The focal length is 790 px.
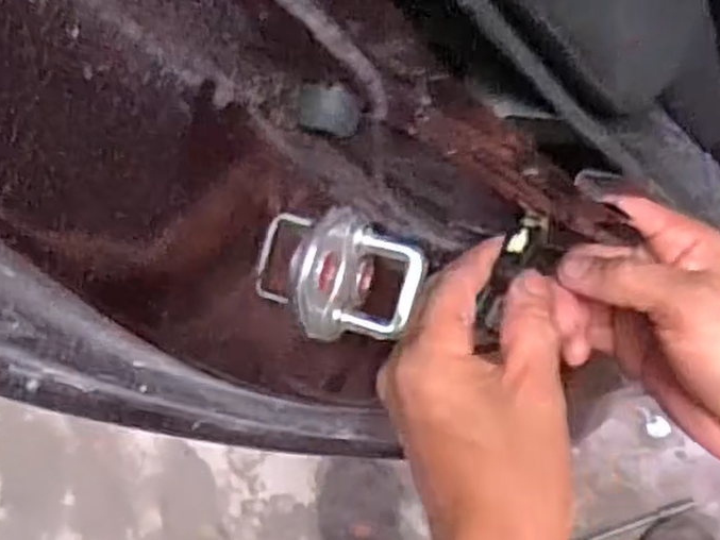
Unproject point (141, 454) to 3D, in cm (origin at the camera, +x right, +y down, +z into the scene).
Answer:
(-31.4, 26.6, 113.0)

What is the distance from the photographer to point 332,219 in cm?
28.3

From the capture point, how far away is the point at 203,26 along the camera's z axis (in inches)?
7.34

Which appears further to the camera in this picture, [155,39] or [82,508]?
[82,508]

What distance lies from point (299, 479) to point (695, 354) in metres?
0.836

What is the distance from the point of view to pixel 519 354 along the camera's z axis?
33.5 cm

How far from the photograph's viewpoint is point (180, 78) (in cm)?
19.1

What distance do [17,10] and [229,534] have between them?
105.6cm

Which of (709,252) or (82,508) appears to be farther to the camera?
(82,508)

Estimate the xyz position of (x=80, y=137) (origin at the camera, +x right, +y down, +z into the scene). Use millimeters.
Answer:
(-61, -29, 171)

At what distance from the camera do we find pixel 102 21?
16.7 centimetres

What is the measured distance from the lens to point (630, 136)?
31.3 cm

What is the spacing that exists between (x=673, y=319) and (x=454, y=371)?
3.80 inches

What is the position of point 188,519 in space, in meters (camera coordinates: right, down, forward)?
(-0.244, 0.355, 1.120)

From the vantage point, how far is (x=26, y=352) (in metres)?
0.212

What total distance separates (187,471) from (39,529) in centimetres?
24.5

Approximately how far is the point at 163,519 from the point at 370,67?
1050 millimetres

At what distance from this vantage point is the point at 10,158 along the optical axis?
15.6 centimetres

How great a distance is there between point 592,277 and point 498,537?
0.404ft

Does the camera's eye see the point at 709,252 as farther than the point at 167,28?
Yes

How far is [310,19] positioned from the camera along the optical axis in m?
0.182

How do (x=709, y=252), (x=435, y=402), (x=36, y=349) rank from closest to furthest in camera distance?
(x=36, y=349), (x=435, y=402), (x=709, y=252)

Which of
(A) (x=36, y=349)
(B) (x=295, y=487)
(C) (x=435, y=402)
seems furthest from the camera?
(B) (x=295, y=487)
